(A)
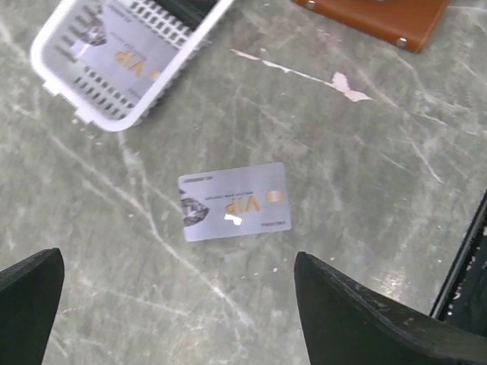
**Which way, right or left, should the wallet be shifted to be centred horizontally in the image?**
left

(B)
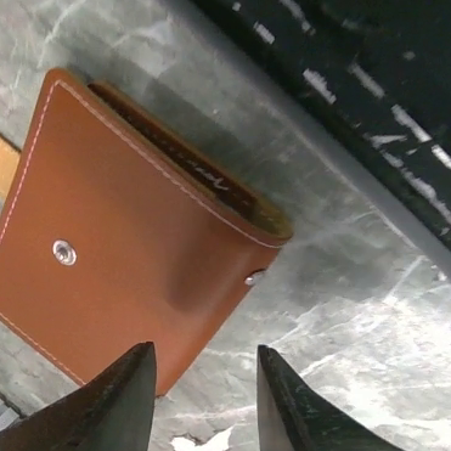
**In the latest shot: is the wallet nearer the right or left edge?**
left

